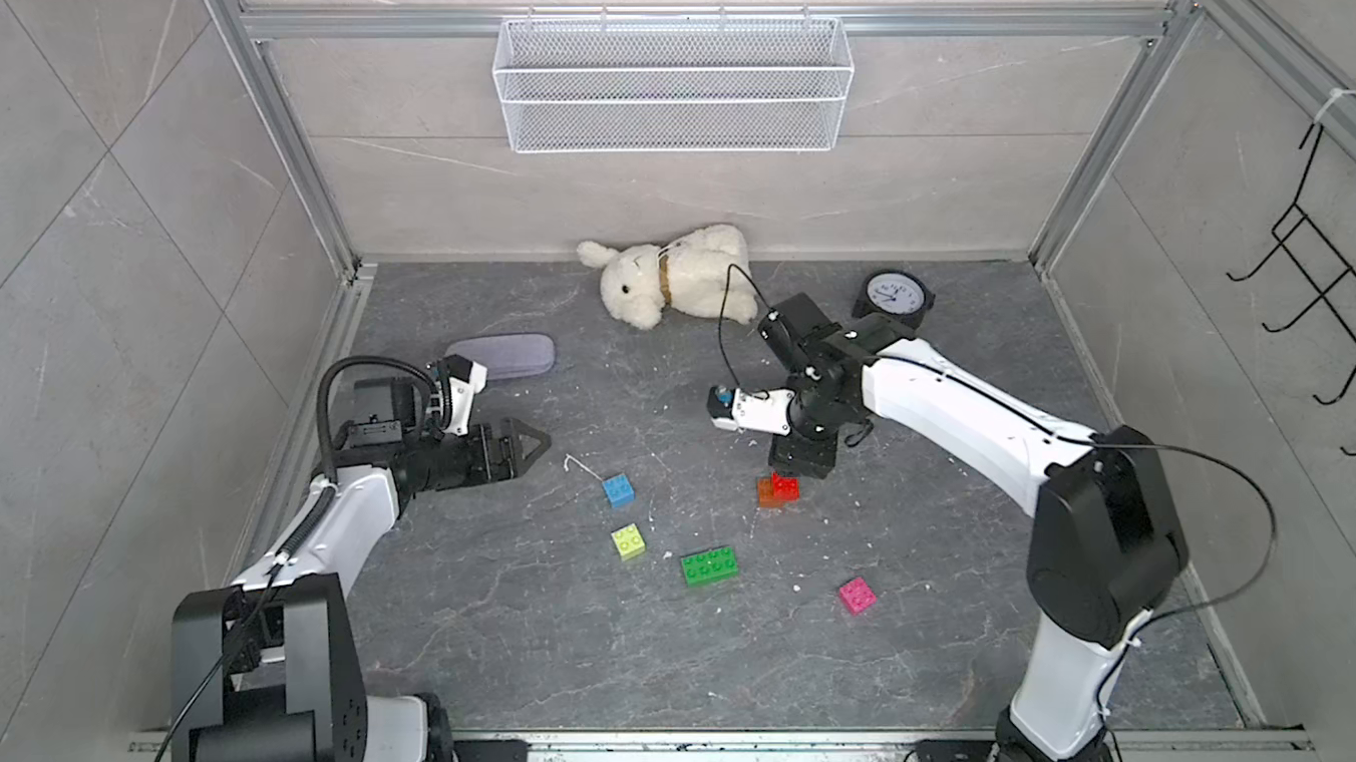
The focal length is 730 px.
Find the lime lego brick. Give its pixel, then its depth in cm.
(629, 540), 90.1 cm
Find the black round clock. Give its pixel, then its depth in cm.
(895, 303), 113.4 cm
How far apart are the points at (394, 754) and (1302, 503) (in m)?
0.940
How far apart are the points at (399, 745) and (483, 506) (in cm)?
36.1
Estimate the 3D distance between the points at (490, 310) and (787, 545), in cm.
58.2
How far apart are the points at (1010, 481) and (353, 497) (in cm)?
50.2
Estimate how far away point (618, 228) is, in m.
1.223
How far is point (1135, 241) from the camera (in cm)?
103.9
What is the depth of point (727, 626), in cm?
85.4
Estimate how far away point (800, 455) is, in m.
0.789
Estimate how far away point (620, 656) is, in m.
0.832
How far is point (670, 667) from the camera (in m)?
0.828
